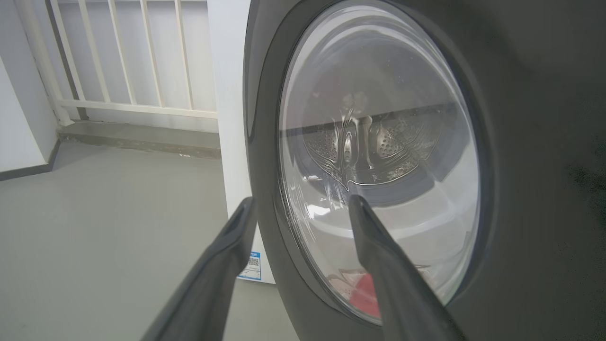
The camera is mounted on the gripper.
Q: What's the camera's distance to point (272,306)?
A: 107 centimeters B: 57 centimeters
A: B: 57 centimeters
